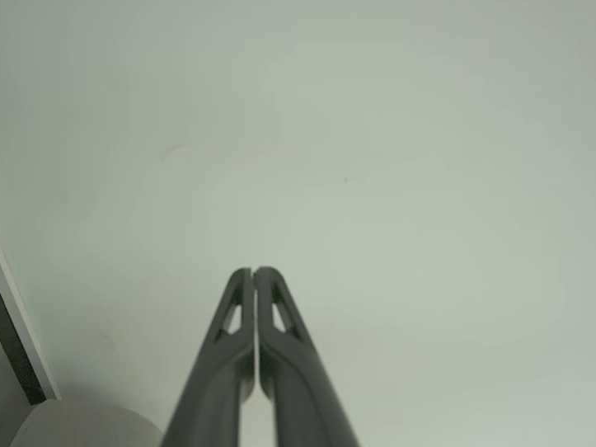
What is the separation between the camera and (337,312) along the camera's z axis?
27.24 inches

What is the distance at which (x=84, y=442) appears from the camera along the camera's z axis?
1.892ft

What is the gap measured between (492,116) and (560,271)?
29.2 centimetres

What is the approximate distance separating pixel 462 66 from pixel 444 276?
314 millimetres

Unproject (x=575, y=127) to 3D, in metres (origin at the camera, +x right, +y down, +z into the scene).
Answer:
(0.360, -0.124, 0.570)

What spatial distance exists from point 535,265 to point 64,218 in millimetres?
735

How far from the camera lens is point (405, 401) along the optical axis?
2.630 ft

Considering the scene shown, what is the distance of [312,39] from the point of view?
1.632 feet

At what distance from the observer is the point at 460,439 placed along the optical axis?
0.865 meters

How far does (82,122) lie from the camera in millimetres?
515

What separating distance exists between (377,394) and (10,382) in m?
0.717

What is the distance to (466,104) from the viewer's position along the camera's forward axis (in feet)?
1.801

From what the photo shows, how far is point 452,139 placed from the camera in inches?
22.39

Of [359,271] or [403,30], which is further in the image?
[359,271]

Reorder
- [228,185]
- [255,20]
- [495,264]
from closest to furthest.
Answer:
1. [255,20]
2. [228,185]
3. [495,264]

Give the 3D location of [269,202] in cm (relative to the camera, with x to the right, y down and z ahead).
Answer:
(-4.3, -3.1, 58.9)

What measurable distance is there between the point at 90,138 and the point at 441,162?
482 millimetres

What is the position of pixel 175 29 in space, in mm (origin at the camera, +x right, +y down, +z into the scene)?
(-146, -233, 477)

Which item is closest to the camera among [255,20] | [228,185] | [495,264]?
[255,20]

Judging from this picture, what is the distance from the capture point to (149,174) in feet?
1.823

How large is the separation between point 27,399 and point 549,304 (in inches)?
39.09

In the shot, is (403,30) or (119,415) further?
(119,415)

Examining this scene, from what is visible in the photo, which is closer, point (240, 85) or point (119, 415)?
point (240, 85)
